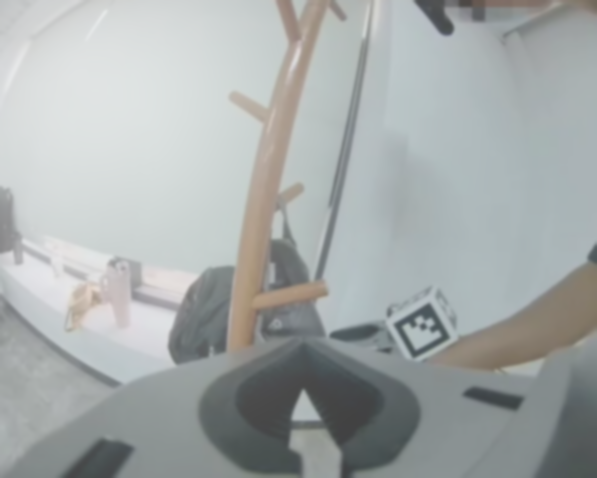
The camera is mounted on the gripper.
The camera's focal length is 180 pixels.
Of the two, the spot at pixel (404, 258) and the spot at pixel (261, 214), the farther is the spot at pixel (404, 258).
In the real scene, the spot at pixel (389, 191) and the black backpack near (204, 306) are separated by 23 in, point to point.
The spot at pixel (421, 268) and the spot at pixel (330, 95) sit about 29 in from each other.
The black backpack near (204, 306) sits 16 in from the camera.
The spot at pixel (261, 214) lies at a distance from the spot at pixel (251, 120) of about 24 in.
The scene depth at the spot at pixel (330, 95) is 25 in.
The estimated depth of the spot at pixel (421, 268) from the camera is 20 in.
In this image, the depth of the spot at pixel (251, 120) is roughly 24 in.
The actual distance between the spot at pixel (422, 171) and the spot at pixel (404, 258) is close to 11 in.
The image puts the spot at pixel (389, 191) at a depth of 18 in.
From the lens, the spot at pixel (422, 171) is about 18 in away.
